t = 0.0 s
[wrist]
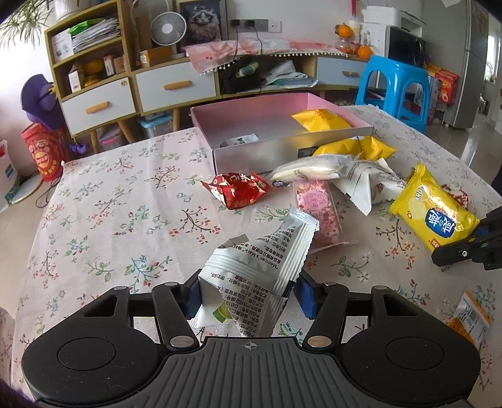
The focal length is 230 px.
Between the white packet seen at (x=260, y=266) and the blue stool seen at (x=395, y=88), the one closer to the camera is the white packet.
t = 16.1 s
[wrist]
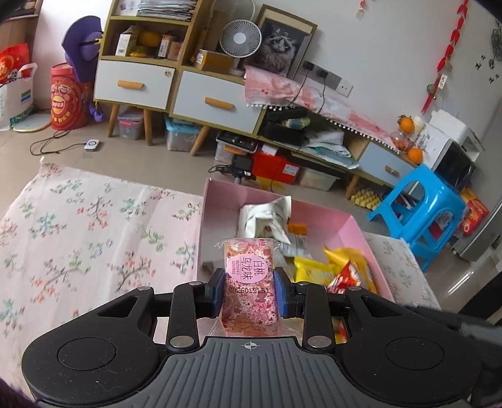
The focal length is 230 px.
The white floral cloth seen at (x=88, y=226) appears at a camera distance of 23.7 cm.
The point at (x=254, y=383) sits 4.3 cm from the camera.
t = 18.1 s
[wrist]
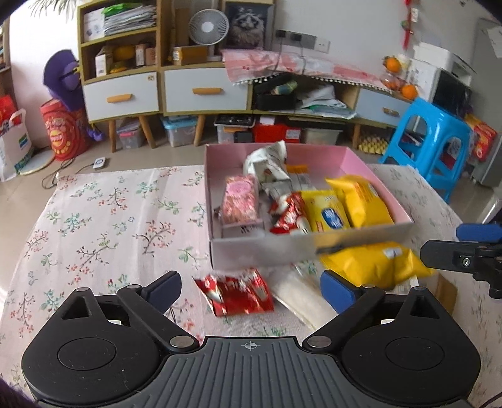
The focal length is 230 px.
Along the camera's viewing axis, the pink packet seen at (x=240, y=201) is 24.5 cm out.
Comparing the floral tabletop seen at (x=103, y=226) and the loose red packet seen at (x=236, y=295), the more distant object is the floral tabletop.
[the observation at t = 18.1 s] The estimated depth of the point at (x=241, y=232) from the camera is 24.5 cm.
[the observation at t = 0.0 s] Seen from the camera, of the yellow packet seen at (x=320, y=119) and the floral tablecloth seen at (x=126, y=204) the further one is the yellow packet.
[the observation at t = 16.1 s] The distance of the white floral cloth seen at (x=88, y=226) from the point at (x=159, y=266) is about 10.8 cm.
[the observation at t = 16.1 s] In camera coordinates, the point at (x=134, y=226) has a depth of 26.6 cm.
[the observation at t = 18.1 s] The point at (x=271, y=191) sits 30.4 cm from the camera.
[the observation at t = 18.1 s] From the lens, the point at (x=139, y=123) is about 97.6 cm away.
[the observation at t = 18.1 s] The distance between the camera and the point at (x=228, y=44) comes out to 94.0 cm.
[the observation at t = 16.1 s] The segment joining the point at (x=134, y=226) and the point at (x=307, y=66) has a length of 114.3 cm.
